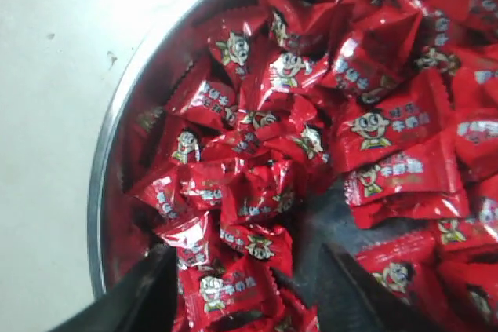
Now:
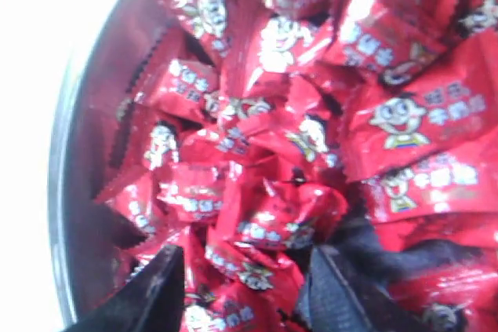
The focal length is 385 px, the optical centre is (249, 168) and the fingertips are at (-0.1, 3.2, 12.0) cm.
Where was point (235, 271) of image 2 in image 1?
[243, 245]
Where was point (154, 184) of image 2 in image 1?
[177, 178]
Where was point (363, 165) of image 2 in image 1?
[345, 161]
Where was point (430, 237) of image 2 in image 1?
[392, 215]
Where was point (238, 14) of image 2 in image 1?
[256, 49]
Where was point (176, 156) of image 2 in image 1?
[198, 156]
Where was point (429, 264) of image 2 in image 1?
[389, 236]
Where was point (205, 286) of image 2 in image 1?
[218, 261]
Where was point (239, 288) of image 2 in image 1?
[245, 262]
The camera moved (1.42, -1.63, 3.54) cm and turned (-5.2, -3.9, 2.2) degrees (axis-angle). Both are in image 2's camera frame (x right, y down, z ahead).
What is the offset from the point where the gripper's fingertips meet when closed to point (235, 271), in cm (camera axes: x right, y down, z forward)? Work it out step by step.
Match in image 1: (243, 245)
Lens distortion: small
Without the rotation = (243, 245) rotated by (5.2, 3.9, -2.2) degrees = (271, 209)
Shift in y = 209 − 271 = -62 px
Pixels from centre = 209 − 168 = 41 px
Depth = (focal length × move down − pixels from centre × move ahead) / shift = (385 × (-1.63) − 41 × 3.54) / (-62) = (-627.55 − 145.14) / (-62) = -772.69 / (-62) = 12.5 cm
Right of the camera = (x − centre x) × depth / focal length = (235 − 249) × 12.5 / 385 = -0.5 cm
Down from the camera = (y − centre y) × depth / focal length = (271 − 168) × 12.5 / 385 = 3.3 cm
From the fingertips = (right, down, depth) − fingertips = (-0.5, 3.3, 12.5) − (-0.1, 3.2, 12.0) = (-0.4, 0.1, 0.5) cm
Would the fingertips close on that exact spot? yes
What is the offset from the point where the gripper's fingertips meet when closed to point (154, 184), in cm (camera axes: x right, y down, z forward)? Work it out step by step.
Match in image 1: (177, 178)
Lens distortion: small
Without the rotation = (177, 178) rotated by (5.2, 3.9, -2.2) degrees = (204, 145)
Shift in x = 204 − 154 = 50 px
Pixels from centre = 204 − 249 = -45 px
Depth = (focal length × move right − pixels from centre × move ahead) / shift = (385 × 1.42 − (-45) × 3.54) / 50 = (546.7 − (-159.3)) / 50 = 706 / 50 = 14.1 cm
Right of the camera = (x − centre x) × depth / focal length = (154 − 249) × 14.1 / 385 = -3.5 cm
Down from the camera = (y − centre y) × depth / focal length = (184 − 168) × 14.1 / 385 = 0.6 cm
From the fingertips = (right, down, depth) − fingertips = (-3.5, 0.6, 14.1) − (-0.1, 3.2, 12.0) = (-3.4, -2.6, 2.1) cm
Would the fingertips close on that exact spot? no
